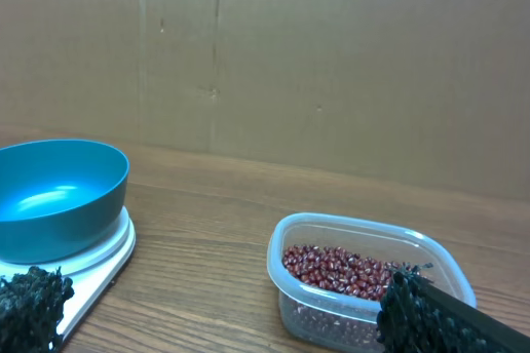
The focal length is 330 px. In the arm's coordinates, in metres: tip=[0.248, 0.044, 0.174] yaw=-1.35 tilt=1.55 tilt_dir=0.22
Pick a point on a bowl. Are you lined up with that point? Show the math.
Bowl: pixel (29, 199)
Where the gripper would land if lowered vertically: below the image
Error right in the image ≈ -0.219 m
Error up in the image ≈ 0.257 m
Image right, in the arm's axes = (cos(yaw), sin(yaw)) = (cos(-1.35), sin(-1.35)) = (0.219, -0.976)
Image up, in the arm's axes = (-sin(yaw), cos(yaw)) = (0.976, 0.219)
Move = error right × image right + error up × image up = -0.219 × (0.219, -0.976) + 0.257 × (0.976, 0.219) = (0.203, 0.270) m
Target = tip + move = (0.248, 0.044) + (0.203, 0.270) = (0.451, 0.314) m
Length of the move = √(0.203² + 0.270²) = 0.338 m
Lined up (within 0.02 m)? 0.338 ≥ 0.02, so no
